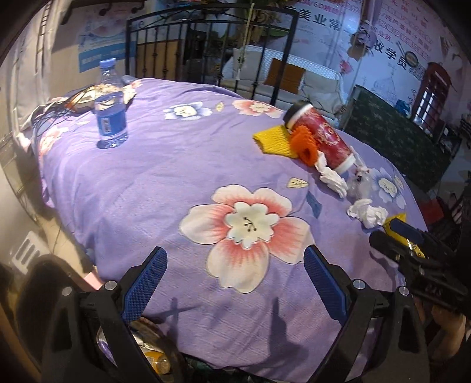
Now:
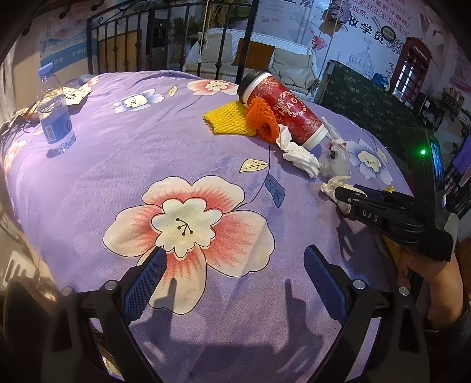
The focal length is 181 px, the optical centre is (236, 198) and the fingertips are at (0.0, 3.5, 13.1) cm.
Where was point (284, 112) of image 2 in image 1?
[322, 141]
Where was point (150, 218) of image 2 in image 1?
[224, 214]
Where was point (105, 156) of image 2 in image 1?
[168, 158]
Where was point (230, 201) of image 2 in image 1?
[284, 209]
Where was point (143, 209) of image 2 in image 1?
[216, 207]
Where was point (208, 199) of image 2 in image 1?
[269, 205]
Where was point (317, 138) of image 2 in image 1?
[347, 165]
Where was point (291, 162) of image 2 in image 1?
[325, 183]
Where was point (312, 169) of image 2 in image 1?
[342, 191]
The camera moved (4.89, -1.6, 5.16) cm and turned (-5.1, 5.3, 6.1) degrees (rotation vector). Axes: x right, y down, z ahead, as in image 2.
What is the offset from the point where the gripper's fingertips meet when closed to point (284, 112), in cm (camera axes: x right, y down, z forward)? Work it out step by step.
Match in image 1: (322, 141)
Lens distortion: too large to triangulate
Depth by eye ≈ 28.4 cm
Right of the camera ≈ 8.3 cm
Down from the camera ≈ -14.8 cm
Offset = (right, down, depth) - fingertips = (8.3, -14.8, 28.4) - (0.0, 3.5, 13.1) = (8.3, -18.3, 15.3) cm
Between the fingers? no
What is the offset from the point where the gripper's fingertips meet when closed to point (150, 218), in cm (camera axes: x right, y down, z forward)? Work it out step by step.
Match in image 1: (224, 214)
Lens distortion: too large to triangulate
Depth by eye ≈ 15.9 cm
Right of the camera ≈ -8.3 cm
Down from the camera ≈ 2.0 cm
Offset = (right, down, depth) - fingertips = (-8.3, 2.0, 15.9) - (0.0, 3.5, 13.1) = (-8.3, -1.5, 2.8) cm
Between the fingers? no
